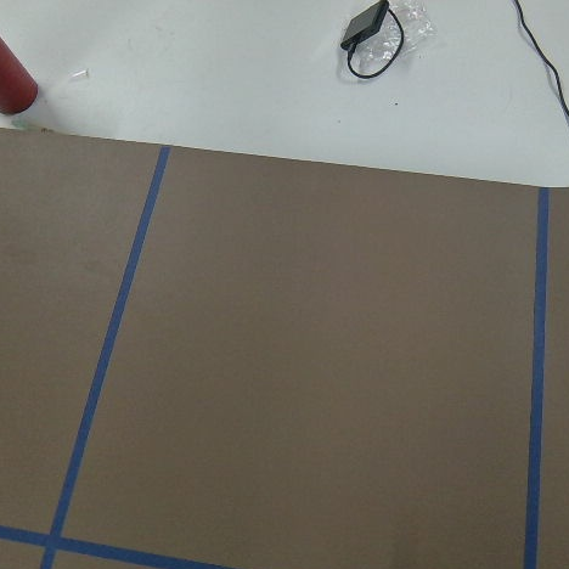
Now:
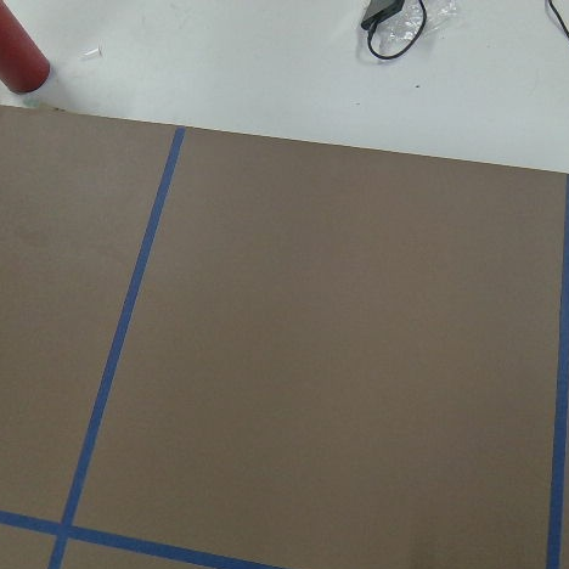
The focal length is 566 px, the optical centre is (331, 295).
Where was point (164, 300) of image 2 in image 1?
[150, 314]
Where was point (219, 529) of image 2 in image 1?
[205, 537]
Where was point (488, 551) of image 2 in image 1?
[467, 553]
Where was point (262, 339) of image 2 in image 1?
[246, 351]
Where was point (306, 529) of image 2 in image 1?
[291, 535]
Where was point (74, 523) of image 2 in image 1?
[63, 534]
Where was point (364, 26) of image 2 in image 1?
[343, 46]
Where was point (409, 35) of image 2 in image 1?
[387, 55]
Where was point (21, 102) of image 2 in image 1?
[9, 123]
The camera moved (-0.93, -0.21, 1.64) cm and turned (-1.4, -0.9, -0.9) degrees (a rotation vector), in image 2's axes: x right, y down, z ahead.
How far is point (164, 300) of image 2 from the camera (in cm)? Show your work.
In image 1: (150, 314)
Lens distortion: small
With the camera's turn undone = (150, 314) rotated by (1.4, 0.9, 0.9) degrees = (160, 297)
Disparity in x = 160 - 164 = -4 px, too small to triangulate
Estimated depth ≈ 53.8 cm
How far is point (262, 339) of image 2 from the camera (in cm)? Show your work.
In image 1: (246, 351)
Lens distortion: small
With the camera's turn undone = (246, 351) rotated by (1.4, 0.9, 0.9) degrees = (254, 336)
Disparity in x = 254 - 262 = -8 px, too small to triangulate
Estimated depth ≈ 52.1 cm
